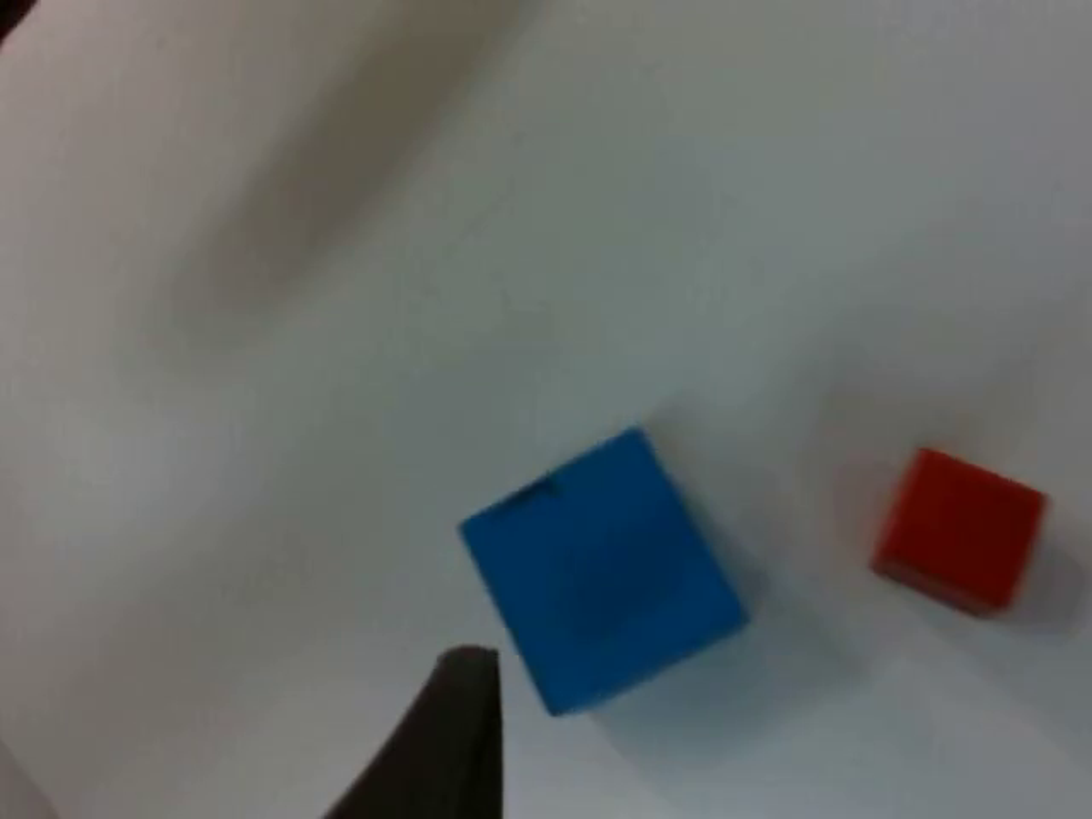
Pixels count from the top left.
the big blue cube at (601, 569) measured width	5.0 cm
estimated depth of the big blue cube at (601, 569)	23.8 cm
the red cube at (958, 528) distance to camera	23.7 cm
